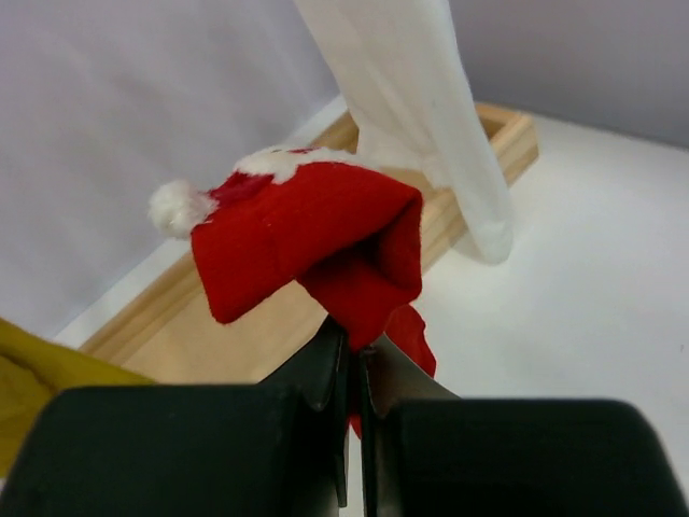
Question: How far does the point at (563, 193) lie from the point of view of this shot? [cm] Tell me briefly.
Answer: The point at (563, 193) appears at a camera distance of 38.8 cm.

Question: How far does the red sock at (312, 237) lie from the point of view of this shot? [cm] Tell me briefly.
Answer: The red sock at (312, 237) appears at a camera distance of 8.0 cm.

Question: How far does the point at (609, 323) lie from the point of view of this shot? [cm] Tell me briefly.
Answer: The point at (609, 323) appears at a camera distance of 30.1 cm.

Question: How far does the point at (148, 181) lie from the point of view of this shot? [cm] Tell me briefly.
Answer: The point at (148, 181) appears at a camera distance of 63.0 cm.

